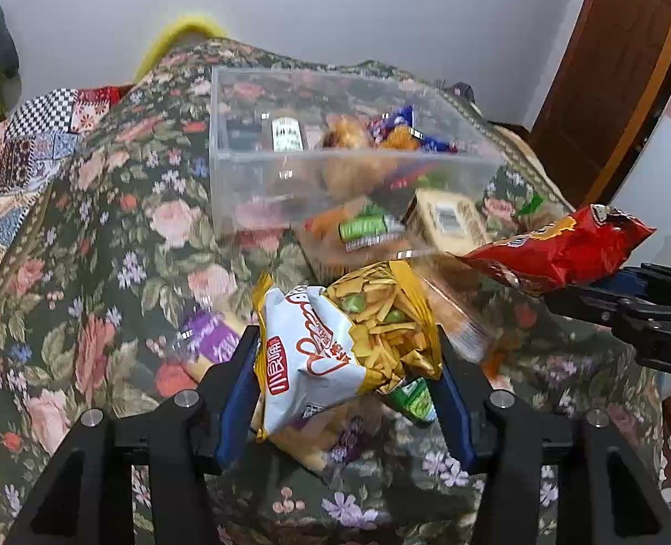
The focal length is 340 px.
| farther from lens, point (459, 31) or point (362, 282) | Point (459, 31) |
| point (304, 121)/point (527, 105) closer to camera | Point (304, 121) |
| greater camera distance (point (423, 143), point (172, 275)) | Point (423, 143) |
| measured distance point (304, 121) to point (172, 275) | 23.5 centimeters |
